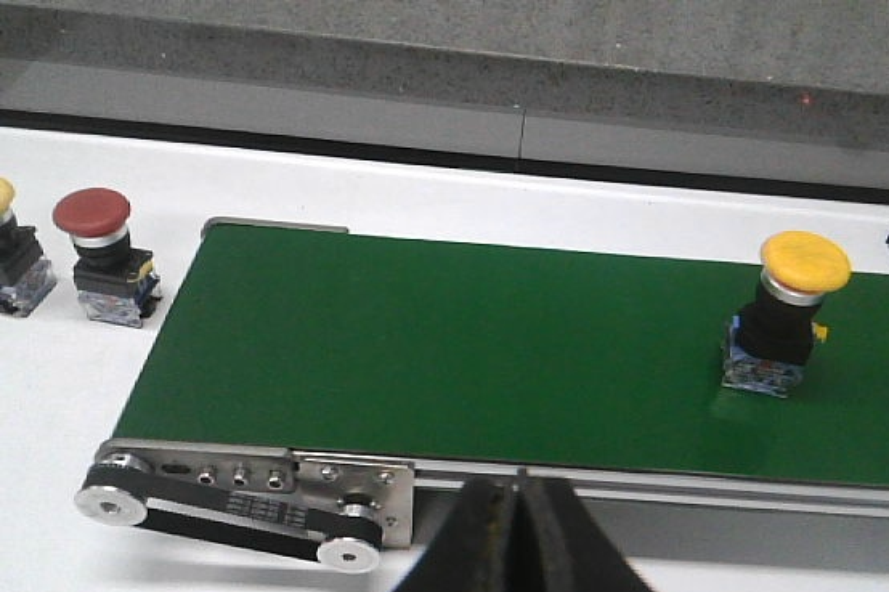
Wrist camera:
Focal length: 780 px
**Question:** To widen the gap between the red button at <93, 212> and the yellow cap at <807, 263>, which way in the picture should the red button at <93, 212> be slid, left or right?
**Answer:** left

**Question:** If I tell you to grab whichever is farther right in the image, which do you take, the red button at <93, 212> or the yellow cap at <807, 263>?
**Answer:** the yellow cap

